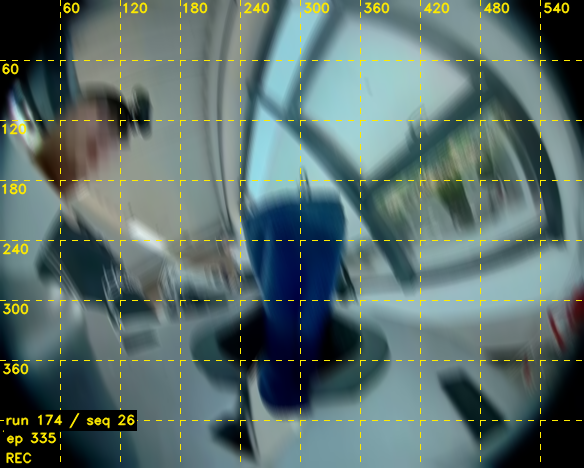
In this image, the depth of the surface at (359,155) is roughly 735 mm.
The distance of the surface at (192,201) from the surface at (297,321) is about 3147 mm.
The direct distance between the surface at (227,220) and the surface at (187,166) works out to 1926 mm.
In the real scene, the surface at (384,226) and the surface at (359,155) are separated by 463 mm, point to point.
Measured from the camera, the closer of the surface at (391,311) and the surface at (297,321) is the surface at (297,321).
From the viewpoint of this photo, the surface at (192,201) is 2395 mm away.
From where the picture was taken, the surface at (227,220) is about 3539 mm away.
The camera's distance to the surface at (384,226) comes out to 769 mm.
